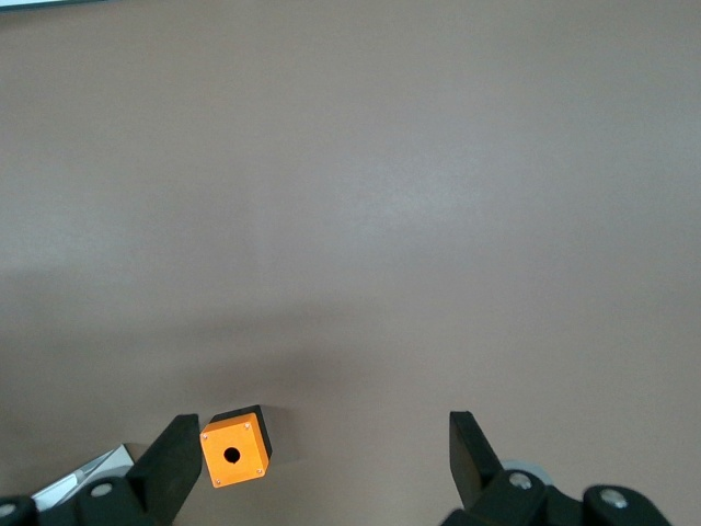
Query: Say how far the point at (336, 253) is from the point at (632, 307). Answer in m. Answer in JSON.
Result: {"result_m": 0.443}
Query: What's the range from the camera to the point at (386, 59) in m? Answer in JSON.
Result: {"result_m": 0.599}
Query: Find the real distance, not the image one, between the point at (129, 213) and the point at (249, 93). Answer in m. Answer in JSON.
Result: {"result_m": 0.243}
Query: What is the distance between the camera and the point at (632, 307) in m? Answer in JSON.
Result: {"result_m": 0.620}
Query: What's the depth to the point at (129, 213) in m? Answer in JSON.
Result: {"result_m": 0.610}
Query: Report the depth value at the point at (336, 253). Answer in m. Answer in JSON.
Result: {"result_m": 0.615}
Query: Judging from the image, how far is the point at (354, 220) from the point at (386, 59) in m? Answer in JSON.
Result: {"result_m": 0.233}
